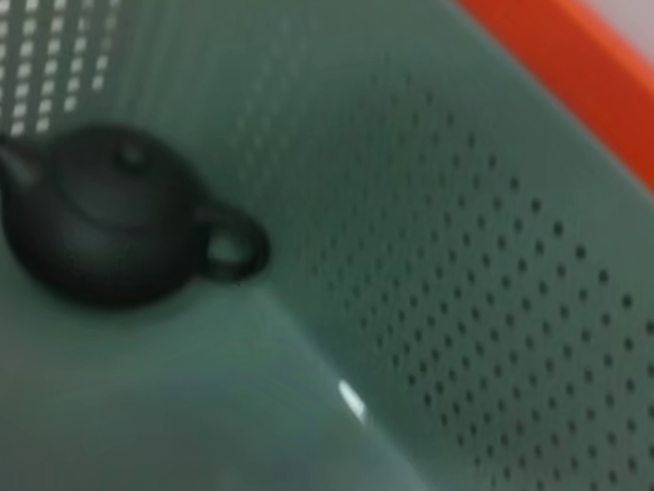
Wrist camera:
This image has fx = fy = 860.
Q: how far away is the teapot at pixel 113,215 from the camera in this shot
[cm] Just the number.
A: 32.5
Q: How distant is the teapot at pixel 113,215 from the spot at pixel 155,56 in cm? Just the number.
A: 7.6
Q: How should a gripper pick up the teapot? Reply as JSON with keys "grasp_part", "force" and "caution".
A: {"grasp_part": "handle", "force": "gentle but firm", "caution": "keep it level so the lid doesn't fall off"}
Q: Say which is more distant from the camera: the spot at pixel 585,205 or the spot at pixel 155,56.
A: spot at pixel 155,56
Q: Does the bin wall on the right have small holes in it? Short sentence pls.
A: Yes, the right wall is covered in rows of small holes.
Q: Which one is closer to the lens, the spot at pixel 644,343 or the spot at pixel 4,276, in this image?
A: spot at pixel 644,343
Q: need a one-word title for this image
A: Teapot
